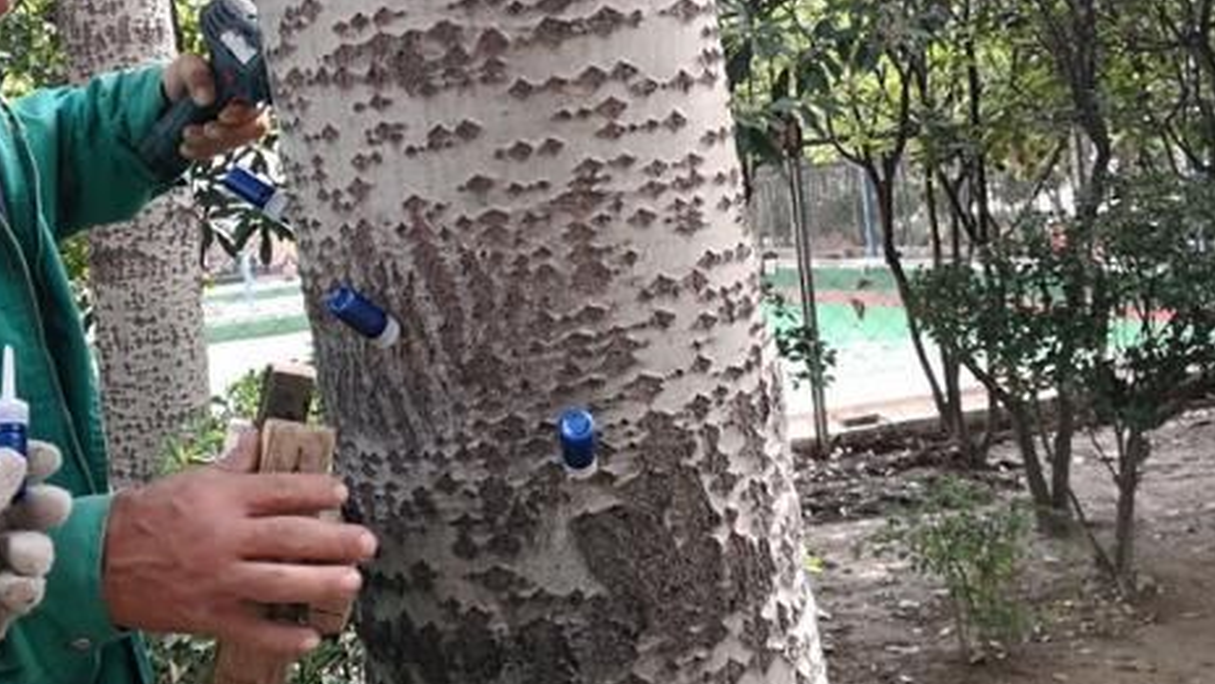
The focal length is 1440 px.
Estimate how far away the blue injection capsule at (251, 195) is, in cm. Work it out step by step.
Edge pixels: (218, 177), (286, 220)
Real span ~ 10.3 cm
Span in pixels = sqrt((286 - 218)**2 + (220 - 177)**2) = 80 px
Depth = focal length * real span / span in pixels = 1440 * 10.3 / 80 = 185.4 cm
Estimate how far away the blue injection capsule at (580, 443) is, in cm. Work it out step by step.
Edge pixels: (577, 407), (577, 472)
Real span ~ 5.5 cm
Span in pixels = 472 - 407 = 65 px
Depth = focal length * real span / span in pixels = 1440 * 5.5 / 65 = 121.8 cm
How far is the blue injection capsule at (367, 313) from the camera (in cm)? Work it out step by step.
Edge pixels: (328, 292), (398, 340)
Real span ~ 7.5 cm
Span in pixels = sqrt((398 - 328)**2 + (340 - 292)**2) = 85 px
Depth = focal length * real span / span in pixels = 1440 * 7.5 / 85 = 127.1 cm
